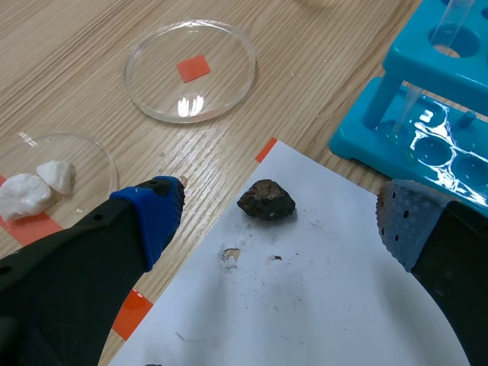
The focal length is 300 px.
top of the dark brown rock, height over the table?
2.1 cm.
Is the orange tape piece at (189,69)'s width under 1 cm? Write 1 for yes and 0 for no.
0
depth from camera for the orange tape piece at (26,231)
16.7 cm.
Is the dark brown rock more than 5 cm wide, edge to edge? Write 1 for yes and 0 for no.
0
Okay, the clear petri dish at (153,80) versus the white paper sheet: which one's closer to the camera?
The white paper sheet.
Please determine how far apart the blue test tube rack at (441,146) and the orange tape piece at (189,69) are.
16.7 cm.
